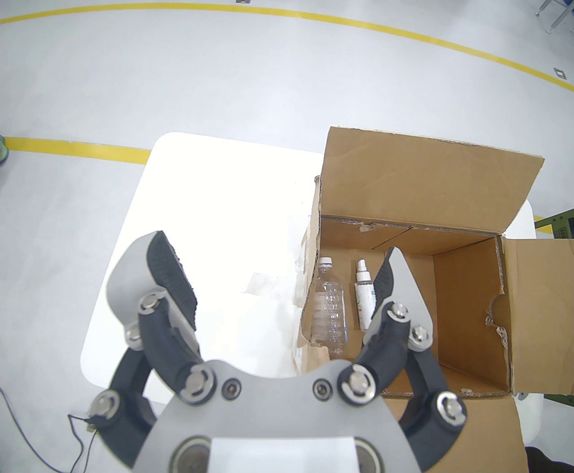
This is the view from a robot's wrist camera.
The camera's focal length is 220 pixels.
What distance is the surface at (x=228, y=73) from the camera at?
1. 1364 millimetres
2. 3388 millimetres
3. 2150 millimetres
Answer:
1.
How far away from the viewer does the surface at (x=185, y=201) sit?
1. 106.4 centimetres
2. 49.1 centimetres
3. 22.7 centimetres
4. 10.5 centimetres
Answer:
2.
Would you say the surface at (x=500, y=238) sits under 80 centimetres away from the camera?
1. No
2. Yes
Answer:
2.
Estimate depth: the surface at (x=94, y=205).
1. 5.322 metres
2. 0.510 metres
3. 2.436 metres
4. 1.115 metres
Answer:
4.
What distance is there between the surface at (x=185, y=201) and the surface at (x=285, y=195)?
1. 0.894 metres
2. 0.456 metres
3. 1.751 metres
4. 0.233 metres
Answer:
4.
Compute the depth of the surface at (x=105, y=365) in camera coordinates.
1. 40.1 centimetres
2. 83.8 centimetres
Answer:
1.
